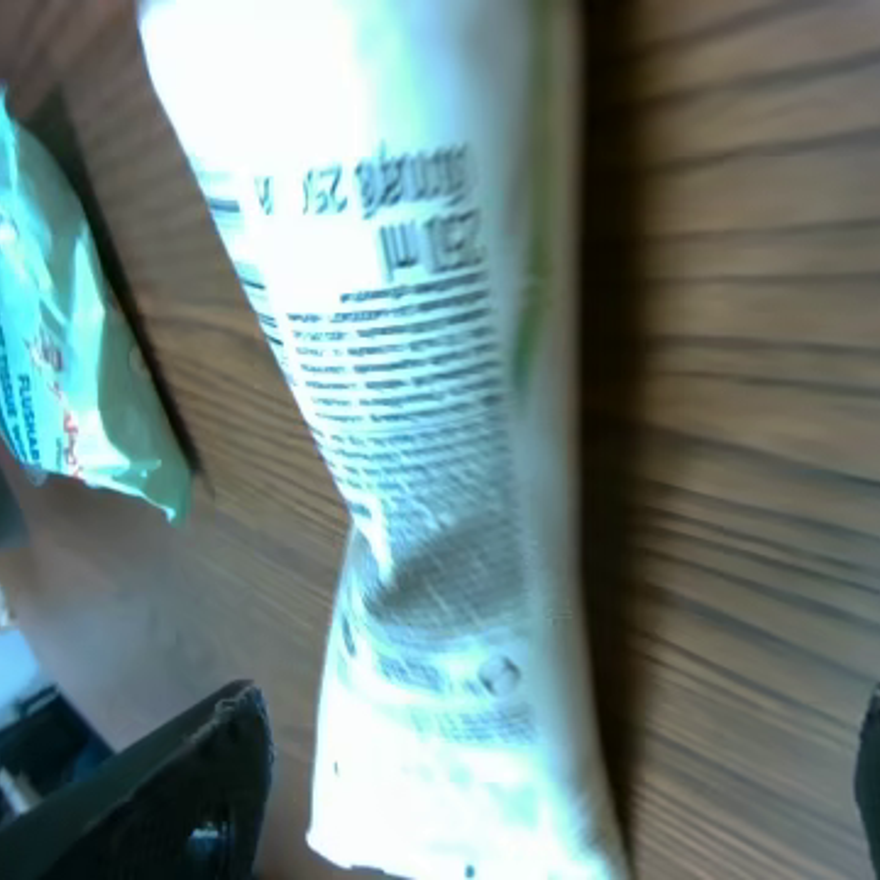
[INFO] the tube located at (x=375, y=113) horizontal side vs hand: left
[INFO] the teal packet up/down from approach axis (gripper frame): up by 0.7 centimeters
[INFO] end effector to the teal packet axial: 14.8 centimeters
